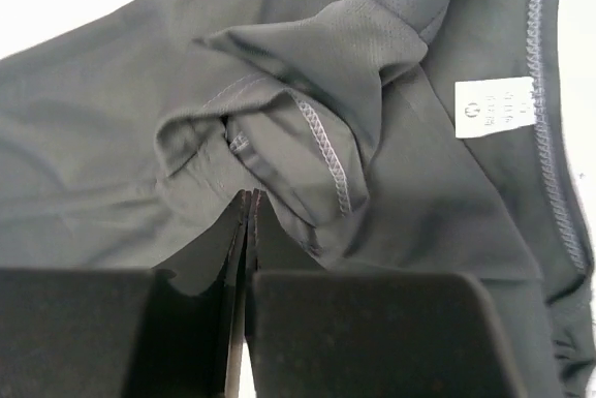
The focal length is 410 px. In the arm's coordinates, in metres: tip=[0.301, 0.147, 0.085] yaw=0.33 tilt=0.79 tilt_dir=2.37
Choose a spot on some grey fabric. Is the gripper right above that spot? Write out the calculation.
Grey fabric: at (293, 72)
Where the gripper would land: (304, 169)
Error right in the picture ~ -0.001 m
Error up in the picture ~ 0.047 m
Picture right, in the arm's axes = (cos(yaw), sin(yaw)) = (cos(0.33), sin(0.33)) = (0.946, 0.324)
Picture up, in the arm's axes = (-sin(yaw), cos(yaw)) = (-0.324, 0.946)
Move = error right * picture right + error up * picture up = -0.001 * (0.946, 0.324) + 0.047 * (-0.324, 0.946) = (-0.016, 0.044) m
Target = tip + move = (0.301, 0.147) + (-0.016, 0.044) = (0.285, 0.191) m
Length of the move = sqrt((-0.016)**2 + 0.044**2) = 0.047 m
Lined up (within 0.02 m)? 0.047 >= 0.02, so no
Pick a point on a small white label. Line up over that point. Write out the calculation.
Small white label: at (491, 105)
Where the gripper would land: (304, 169)
Error right in the picture ~ 0.079 m
Error up in the picture ~ 0.034 m
Picture right, in the arm's axes = (cos(yaw), sin(yaw)) = (cos(0.33), sin(0.33)) = (0.946, 0.324)
Picture up, in the arm's axes = (-sin(yaw), cos(yaw)) = (-0.324, 0.946)
Move = error right * picture right + error up * picture up = 0.079 * (0.946, 0.324) + 0.034 * (-0.324, 0.946) = (0.064, 0.058) m
Target = tip + move = (0.301, 0.147) + (0.064, 0.058) = (0.365, 0.205) m
Length of the move = sqrt(0.064**2 + 0.058**2) = 0.086 m
Lined up to begin with (within 0.02 m)? 0.086 >= 0.02, so no
